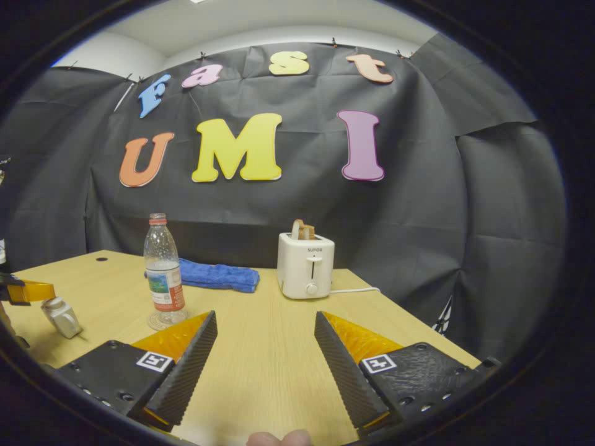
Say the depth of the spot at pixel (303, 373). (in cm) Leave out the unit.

19.4

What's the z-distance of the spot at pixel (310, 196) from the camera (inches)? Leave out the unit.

25.2

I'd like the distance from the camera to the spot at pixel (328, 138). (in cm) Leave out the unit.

62.9

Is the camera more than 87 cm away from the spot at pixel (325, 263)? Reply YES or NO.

NO

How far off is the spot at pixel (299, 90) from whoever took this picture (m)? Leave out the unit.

0.658

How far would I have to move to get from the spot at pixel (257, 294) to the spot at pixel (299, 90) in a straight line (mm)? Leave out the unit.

867

